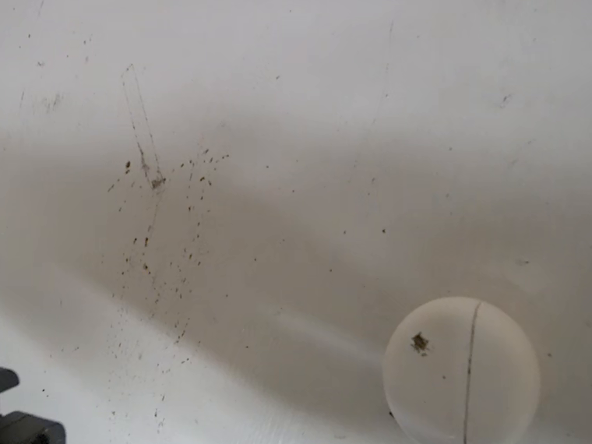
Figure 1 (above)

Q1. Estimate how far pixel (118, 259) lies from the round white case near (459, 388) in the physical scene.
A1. They're about 22 cm apart.

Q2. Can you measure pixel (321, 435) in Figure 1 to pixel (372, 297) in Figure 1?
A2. roughly 6 cm

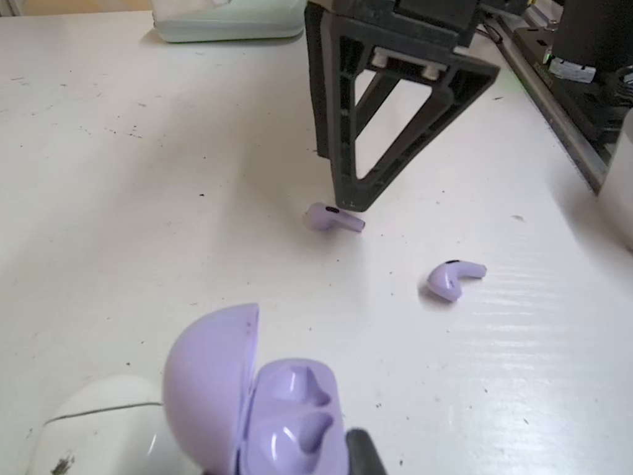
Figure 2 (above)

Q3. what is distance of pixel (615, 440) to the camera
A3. Maybe 16 cm.

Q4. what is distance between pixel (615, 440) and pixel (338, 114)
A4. ~15 cm

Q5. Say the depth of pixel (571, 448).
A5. It's roughly 16 cm from the lens.

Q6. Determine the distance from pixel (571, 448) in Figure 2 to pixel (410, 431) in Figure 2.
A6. 6 cm

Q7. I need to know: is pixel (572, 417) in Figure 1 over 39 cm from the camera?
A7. Nope

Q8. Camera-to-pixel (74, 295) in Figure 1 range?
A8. About 33 cm from the camera.

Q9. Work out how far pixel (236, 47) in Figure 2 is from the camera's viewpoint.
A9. Looks like 46 cm.

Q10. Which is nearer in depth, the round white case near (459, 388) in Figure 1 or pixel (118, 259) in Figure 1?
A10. The nearer one is the round white case near (459, 388) in Figure 1.

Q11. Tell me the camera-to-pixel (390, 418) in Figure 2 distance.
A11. Roughly 17 cm.

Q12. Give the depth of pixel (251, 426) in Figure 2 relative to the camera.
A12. Maybe 8 cm.

